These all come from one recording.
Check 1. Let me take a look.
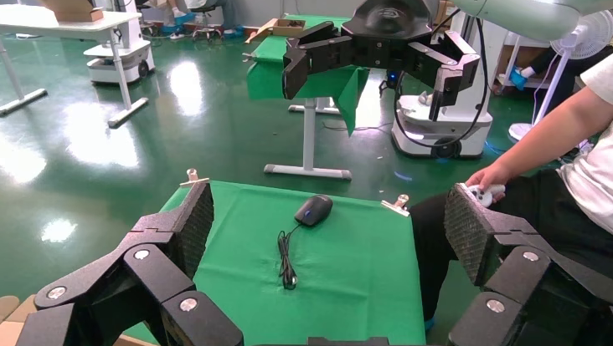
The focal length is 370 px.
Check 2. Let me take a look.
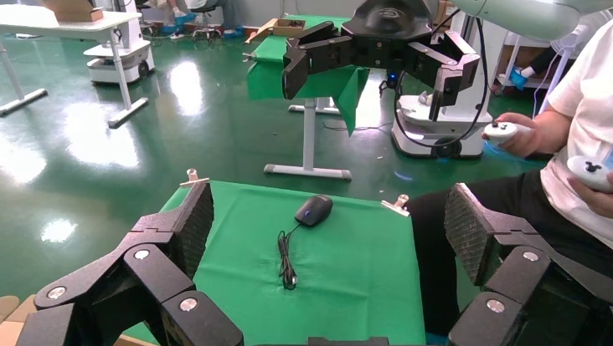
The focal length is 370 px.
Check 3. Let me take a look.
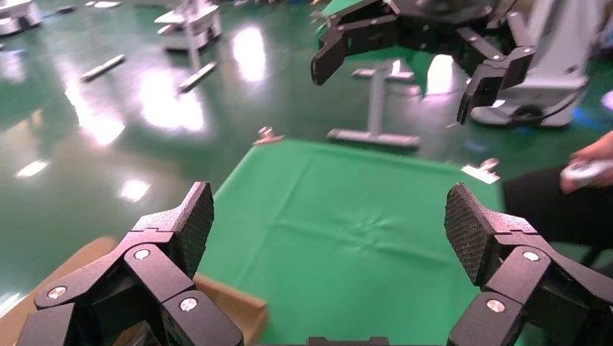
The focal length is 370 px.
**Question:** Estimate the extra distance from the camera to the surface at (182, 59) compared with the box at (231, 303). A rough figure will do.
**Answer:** Relative to the box at (231, 303), the surface at (182, 59) is further back by 3.0 metres.

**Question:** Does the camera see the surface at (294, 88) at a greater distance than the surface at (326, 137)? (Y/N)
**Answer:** Y

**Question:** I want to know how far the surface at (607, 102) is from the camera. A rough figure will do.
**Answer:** The depth of the surface at (607, 102) is 2.5 metres.

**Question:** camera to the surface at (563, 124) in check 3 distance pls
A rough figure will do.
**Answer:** From the lens, the surface at (563, 124) in check 3 is about 2.3 metres away.

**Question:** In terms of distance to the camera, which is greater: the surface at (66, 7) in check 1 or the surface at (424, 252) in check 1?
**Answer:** From the camera's viewpoint, the farther of the surface at (66, 7) in check 1 and the surface at (424, 252) in check 1 is the surface at (66, 7) in check 1.

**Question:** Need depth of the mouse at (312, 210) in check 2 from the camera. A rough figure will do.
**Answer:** In camera coordinates, the mouse at (312, 210) in check 2 has a depth of 0.9 metres.

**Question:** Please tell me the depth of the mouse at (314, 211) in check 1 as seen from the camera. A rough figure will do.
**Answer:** From where the picture was taken, the mouse at (314, 211) in check 1 is about 0.9 metres away.

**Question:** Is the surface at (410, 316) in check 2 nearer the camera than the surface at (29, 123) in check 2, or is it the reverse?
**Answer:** Depth-wise, of the surface at (410, 316) in check 2 and the surface at (29, 123) in check 2, the nearer is the surface at (410, 316) in check 2.

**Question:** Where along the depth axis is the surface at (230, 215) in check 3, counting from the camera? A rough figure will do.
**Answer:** The surface at (230, 215) in check 3 is at a depth of 0.7 metres.

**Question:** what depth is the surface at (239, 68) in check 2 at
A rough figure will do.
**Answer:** The distance from the camera to the surface at (239, 68) in check 2 is 4.2 metres.

